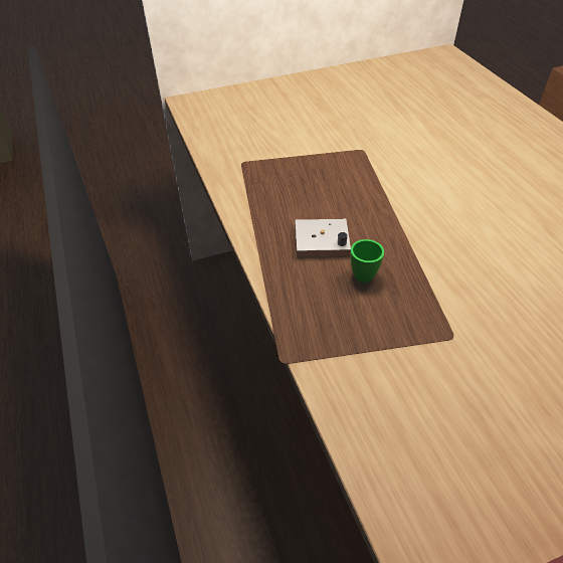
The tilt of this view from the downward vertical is 43°.
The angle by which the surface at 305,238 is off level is 0°.
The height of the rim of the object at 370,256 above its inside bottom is 68 millimeters.
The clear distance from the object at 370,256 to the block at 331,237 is 33 millimeters.
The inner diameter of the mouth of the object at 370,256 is 59 millimeters.
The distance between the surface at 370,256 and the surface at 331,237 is 106 millimeters.
